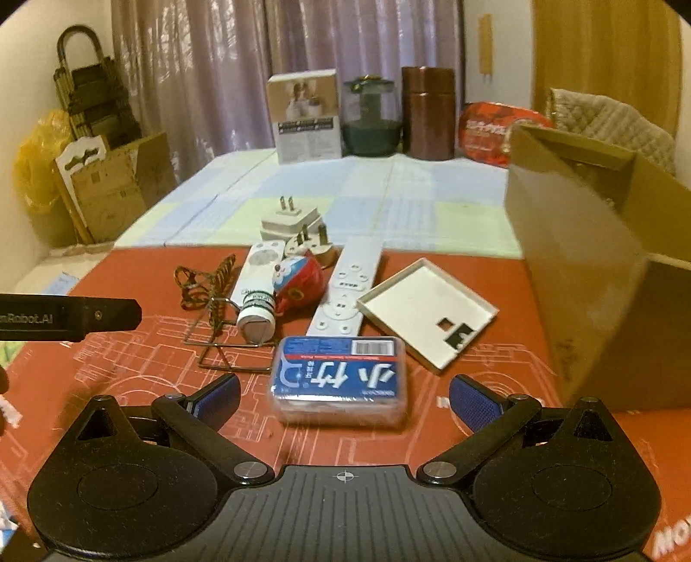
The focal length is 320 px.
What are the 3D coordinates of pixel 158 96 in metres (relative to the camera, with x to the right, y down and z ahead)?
(-1.036, -1.135, 1.322)

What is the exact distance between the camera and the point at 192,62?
1.193m

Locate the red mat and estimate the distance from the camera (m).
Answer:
(512, 371), 0.214 m

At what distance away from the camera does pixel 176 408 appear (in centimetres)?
8.1

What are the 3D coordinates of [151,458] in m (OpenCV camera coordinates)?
(-0.041, 0.033, 0.054)

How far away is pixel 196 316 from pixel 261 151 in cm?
57.5

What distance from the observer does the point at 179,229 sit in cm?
44.0

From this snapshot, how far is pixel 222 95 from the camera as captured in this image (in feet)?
4.333

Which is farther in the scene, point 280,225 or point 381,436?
point 280,225

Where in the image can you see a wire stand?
(234,345)

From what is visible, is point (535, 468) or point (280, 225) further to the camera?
point (280, 225)

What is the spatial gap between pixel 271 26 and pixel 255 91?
0.357 m

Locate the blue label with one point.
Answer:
[339,380]

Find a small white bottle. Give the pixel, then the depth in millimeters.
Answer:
[257,313], 242 millimeters

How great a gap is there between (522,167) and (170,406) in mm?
388

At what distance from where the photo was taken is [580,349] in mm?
167

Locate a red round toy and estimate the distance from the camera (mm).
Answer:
(300, 281), 259 mm

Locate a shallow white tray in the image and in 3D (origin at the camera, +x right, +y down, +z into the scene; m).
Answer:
[427,311], at (0.068, 0.009, 0.261)

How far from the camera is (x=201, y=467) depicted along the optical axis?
0.181 ft

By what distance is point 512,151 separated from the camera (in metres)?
0.351

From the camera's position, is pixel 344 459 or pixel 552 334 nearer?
pixel 344 459

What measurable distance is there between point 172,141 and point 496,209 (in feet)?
5.870

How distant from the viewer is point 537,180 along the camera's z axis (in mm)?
259
